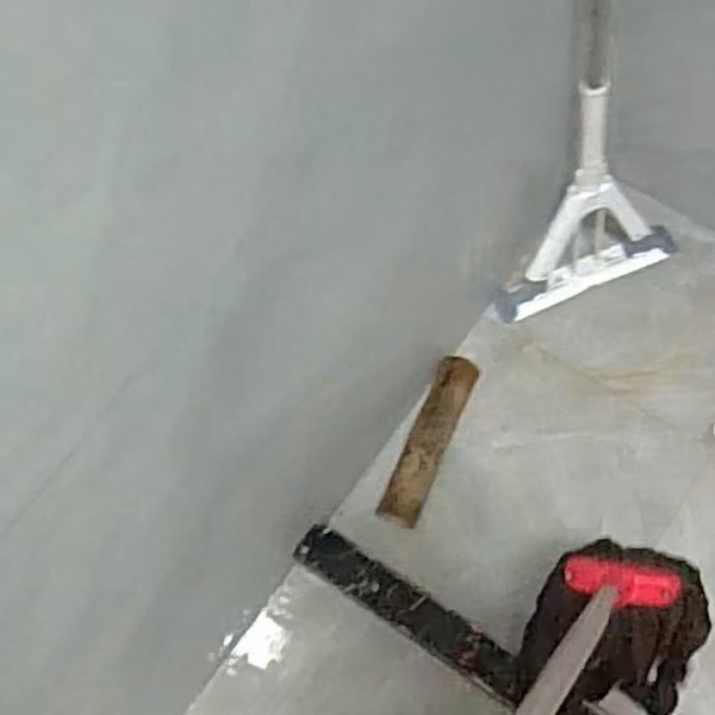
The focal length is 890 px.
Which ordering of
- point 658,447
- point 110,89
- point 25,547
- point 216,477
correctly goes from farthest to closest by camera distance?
1. point 658,447
2. point 216,477
3. point 25,547
4. point 110,89

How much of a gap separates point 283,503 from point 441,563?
0.824 feet

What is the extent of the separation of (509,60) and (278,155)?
454 mm

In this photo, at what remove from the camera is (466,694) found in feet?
3.65

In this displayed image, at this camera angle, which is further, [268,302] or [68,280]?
[268,302]

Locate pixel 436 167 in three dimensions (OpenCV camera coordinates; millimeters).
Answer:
(96, -213, 1091)

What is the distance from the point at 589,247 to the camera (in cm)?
135.3

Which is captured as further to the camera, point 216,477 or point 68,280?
point 216,477

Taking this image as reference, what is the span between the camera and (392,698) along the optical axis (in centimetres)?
114.9

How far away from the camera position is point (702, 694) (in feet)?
3.47

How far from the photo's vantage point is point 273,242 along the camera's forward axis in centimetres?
82.2

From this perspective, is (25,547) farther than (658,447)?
No

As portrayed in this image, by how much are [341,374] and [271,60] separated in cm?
47.7

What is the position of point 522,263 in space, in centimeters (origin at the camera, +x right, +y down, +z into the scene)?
(24.4, -13.0, 133.3)

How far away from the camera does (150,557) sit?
889mm

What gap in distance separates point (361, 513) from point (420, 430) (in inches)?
5.92

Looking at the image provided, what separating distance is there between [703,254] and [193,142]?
0.94 metres

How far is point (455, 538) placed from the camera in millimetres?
1224

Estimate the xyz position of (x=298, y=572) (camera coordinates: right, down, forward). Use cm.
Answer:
(-8.2, 30.1, 121.8)

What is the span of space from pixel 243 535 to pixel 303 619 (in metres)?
0.22

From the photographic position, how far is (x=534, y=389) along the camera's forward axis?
53.17 inches

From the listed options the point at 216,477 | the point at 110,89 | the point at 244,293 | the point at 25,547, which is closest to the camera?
the point at 110,89

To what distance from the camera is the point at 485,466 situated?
1.28 meters
